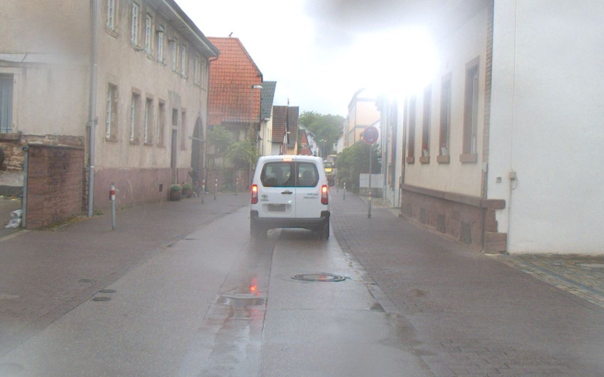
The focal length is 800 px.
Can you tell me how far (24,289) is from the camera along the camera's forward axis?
8.97 meters

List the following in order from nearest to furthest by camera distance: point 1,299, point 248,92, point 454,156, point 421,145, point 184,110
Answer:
1. point 1,299
2. point 454,156
3. point 421,145
4. point 184,110
5. point 248,92

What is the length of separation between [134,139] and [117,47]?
146 inches

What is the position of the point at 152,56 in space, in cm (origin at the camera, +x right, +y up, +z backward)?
(-530, 446, -2824)

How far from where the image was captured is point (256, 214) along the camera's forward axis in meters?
17.3

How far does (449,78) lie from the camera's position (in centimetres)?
1954

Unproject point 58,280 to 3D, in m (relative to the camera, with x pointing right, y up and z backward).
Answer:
(-2.95, -1.06, -9.71)

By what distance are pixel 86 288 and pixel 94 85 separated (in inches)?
487

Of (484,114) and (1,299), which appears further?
(484,114)

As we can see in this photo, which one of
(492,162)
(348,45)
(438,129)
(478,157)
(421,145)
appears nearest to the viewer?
(492,162)

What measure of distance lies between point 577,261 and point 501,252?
1.56m

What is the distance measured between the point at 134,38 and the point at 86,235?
11.5 meters

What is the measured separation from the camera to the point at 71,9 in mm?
20855

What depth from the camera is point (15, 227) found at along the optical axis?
16.6 meters

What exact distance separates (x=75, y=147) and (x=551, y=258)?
12.3 m

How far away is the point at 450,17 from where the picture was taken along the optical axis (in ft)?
63.8

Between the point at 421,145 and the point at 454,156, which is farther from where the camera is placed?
the point at 421,145

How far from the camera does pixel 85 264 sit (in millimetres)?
11626

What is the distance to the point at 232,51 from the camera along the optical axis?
55.6 m

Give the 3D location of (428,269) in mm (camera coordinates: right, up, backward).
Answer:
(1961, -1192, -12532)

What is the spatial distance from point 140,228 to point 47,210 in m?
2.22

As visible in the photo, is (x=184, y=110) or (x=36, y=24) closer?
(x=36, y=24)

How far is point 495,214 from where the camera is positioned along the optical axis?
1515 cm
